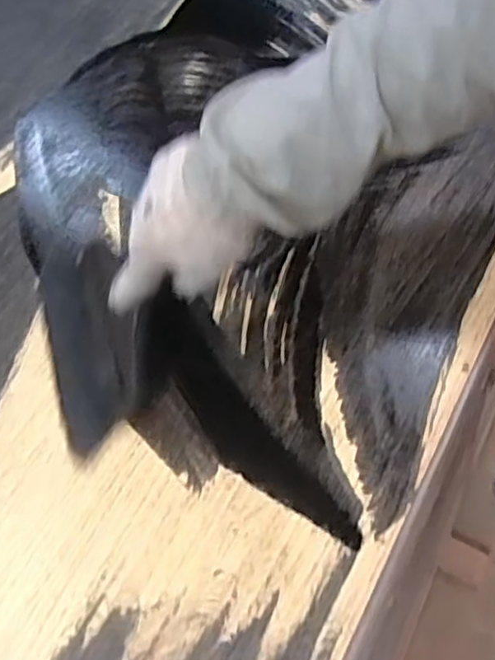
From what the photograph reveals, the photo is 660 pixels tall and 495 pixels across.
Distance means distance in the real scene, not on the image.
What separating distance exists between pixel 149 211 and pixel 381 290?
0.209 metres

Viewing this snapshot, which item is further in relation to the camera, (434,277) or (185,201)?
(434,277)

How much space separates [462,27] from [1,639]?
50.7 centimetres

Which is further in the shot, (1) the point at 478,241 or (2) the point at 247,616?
(1) the point at 478,241

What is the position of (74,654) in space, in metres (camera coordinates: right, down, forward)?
(-0.109, 0.212, 0.496)

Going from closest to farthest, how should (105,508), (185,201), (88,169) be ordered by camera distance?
1. (185,201)
2. (105,508)
3. (88,169)

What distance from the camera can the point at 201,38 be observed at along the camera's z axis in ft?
2.373

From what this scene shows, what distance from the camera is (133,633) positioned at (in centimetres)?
49.2

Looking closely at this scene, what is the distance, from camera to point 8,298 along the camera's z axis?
24.68 inches

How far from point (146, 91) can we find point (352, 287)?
335 mm

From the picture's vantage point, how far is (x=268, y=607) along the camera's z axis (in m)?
0.477

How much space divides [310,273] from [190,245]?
15.7cm

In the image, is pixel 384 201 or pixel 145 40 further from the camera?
pixel 145 40

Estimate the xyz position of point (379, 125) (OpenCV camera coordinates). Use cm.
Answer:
(8.2, -12.8, 38.4)

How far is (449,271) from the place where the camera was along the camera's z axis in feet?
1.781

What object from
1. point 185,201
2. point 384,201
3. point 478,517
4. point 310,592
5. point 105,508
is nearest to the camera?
point 185,201

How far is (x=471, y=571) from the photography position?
1.276m

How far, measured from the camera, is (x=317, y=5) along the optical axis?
71.9 centimetres

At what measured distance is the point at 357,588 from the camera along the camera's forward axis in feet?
1.534

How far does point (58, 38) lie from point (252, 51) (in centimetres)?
23.1

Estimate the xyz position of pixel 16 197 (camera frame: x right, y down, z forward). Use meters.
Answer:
(-0.221, -0.135, 0.677)

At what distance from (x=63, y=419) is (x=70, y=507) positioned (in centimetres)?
6.7

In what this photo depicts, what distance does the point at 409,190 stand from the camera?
0.585m
